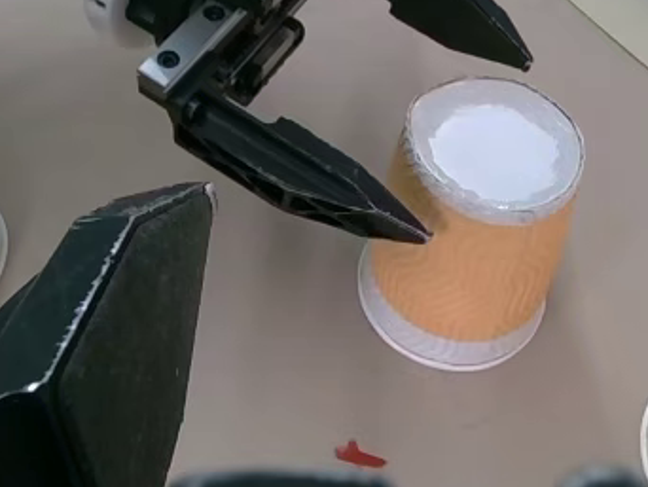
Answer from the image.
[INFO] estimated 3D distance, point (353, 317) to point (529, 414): 7.0 centimetres
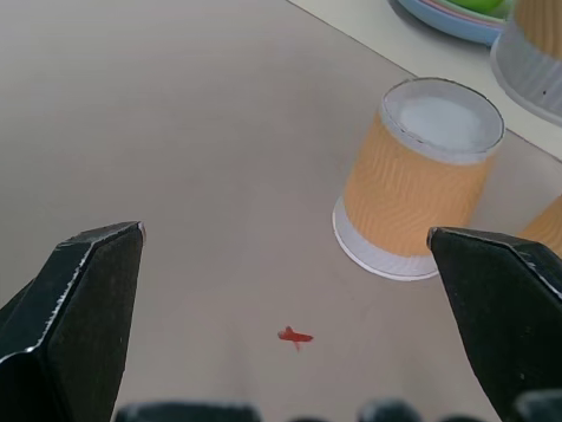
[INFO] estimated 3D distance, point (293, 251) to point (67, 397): 20.8 centimetres
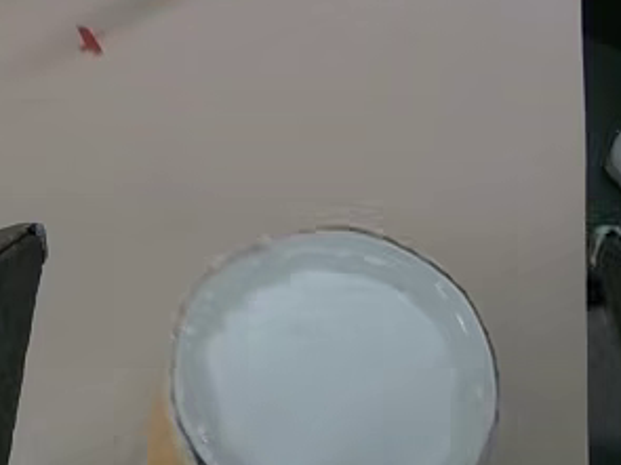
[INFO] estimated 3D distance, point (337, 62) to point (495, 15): 7.0 centimetres
